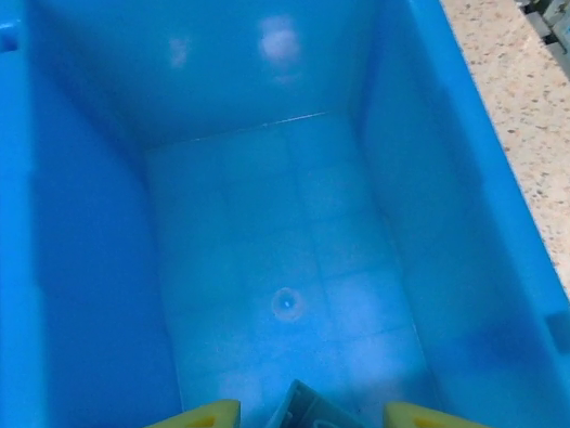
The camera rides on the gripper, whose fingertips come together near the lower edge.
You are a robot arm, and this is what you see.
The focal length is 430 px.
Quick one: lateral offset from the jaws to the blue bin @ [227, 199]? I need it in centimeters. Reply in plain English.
I need to move sideways to line up with the blue bin @ [227, 199], and the move is 4.9 centimetres to the left.
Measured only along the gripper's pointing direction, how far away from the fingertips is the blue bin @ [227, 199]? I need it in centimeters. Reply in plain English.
The remaining forward travel before the fingers are even with the blue bin @ [227, 199] is 16.3 centimetres.
